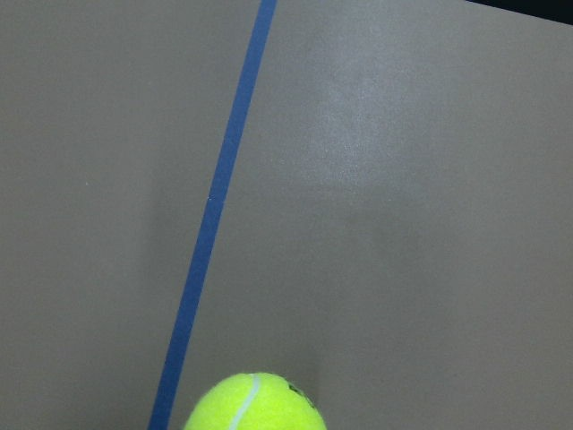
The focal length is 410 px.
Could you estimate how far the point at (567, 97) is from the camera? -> 27 centimetres.
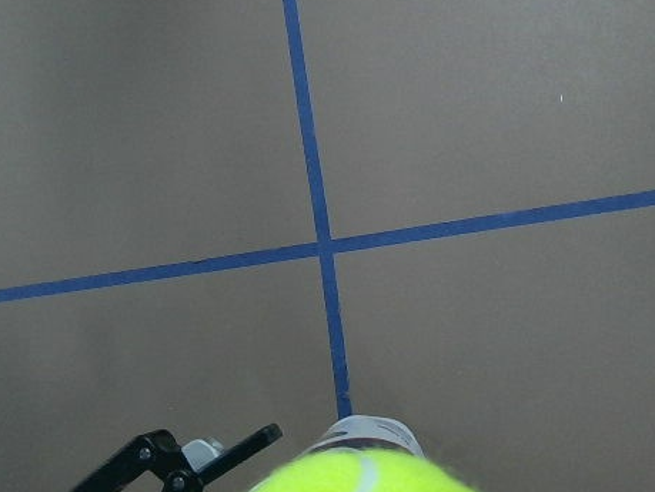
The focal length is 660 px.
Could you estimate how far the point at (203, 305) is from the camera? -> 48 centimetres.
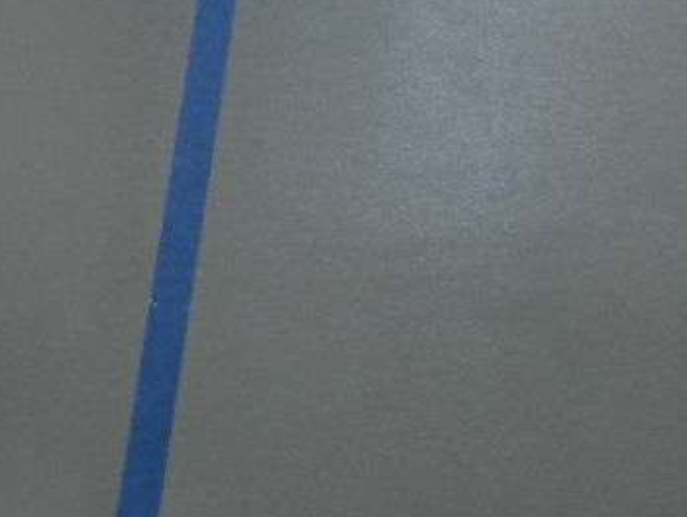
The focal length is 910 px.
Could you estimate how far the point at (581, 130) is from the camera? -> 23 centimetres.
